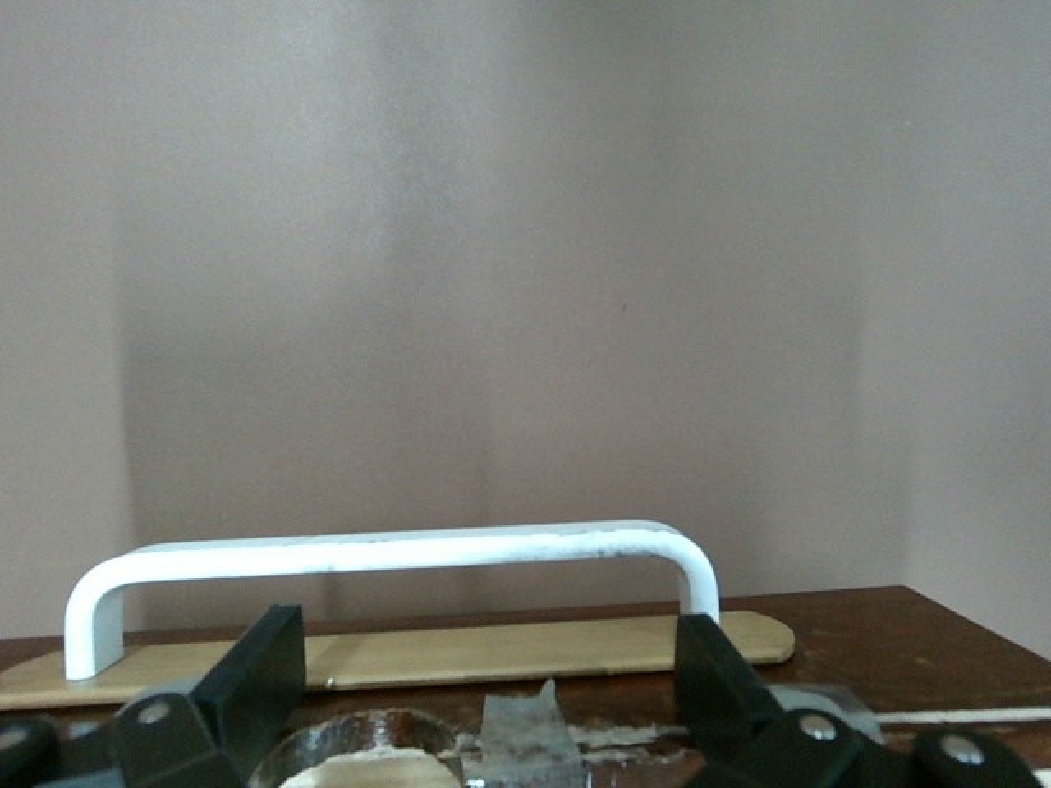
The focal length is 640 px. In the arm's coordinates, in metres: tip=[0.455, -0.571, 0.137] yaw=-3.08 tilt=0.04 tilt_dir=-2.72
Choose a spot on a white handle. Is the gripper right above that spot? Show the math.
White handle: pixel (92, 608)
Where the gripper would land: (492, 614)
Error right in the picture ≈ -0.109 m
Error up in the picture ≈ 0.006 m
Picture right, in the arm's axes = (cos(yaw), sin(yaw)) = (cos(-3.08), sin(-3.08)) = (-0.998, -0.062)
Picture up, in the arm's axes = (-sin(yaw), cos(yaw)) = (0.062, -0.998)
Move = error right · picture right + error up · picture up = -0.109 · (-0.998, -0.062) + 0.006 · (0.062, -0.998) = (0.109, 0.001) m
Goal = tip + move = (0.455, -0.571) + (0.109, 0.001) = (0.564, -0.570) m
Length of the move = √(0.109² + 0.001²) = 0.109 m
Lined up (within 0.02 m)? 0.109 ≥ 0.02, so no
